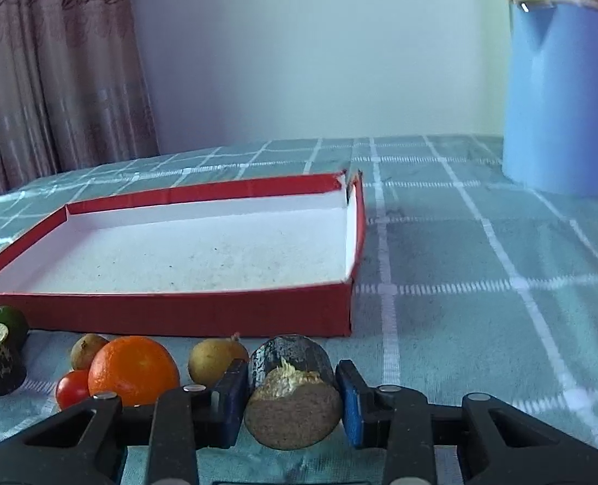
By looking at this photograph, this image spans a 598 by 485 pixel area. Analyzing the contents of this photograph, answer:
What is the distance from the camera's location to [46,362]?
0.219 metres

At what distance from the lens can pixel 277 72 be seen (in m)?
1.184

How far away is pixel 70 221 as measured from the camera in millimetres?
417

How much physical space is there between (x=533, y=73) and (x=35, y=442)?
0.504 m

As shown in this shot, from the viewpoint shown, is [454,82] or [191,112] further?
[191,112]

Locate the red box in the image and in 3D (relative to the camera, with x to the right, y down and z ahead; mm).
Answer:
(187,312), at (-63, 39, 221)

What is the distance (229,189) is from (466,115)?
0.870m

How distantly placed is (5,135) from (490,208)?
1.142 metres

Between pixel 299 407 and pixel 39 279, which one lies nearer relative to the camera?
pixel 299 407

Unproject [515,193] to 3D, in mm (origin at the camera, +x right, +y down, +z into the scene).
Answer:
(239, -58, 404)

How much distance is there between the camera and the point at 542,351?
18.7 cm

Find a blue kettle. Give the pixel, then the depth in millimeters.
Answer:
(561, 99), 360 millimeters

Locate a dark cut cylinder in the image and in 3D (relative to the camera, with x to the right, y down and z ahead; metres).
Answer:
[293, 413], at (-0.001, 0.049, 0.111)

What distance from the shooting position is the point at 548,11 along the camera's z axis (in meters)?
0.326

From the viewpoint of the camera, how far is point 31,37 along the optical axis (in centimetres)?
92.0

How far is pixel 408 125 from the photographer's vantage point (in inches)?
43.31

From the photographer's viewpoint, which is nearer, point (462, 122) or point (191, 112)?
point (462, 122)

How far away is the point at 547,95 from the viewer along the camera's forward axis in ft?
1.216

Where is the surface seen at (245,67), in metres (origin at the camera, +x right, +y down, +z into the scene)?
(-0.167, -0.560, 1.211)

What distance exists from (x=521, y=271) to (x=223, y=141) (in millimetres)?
1231
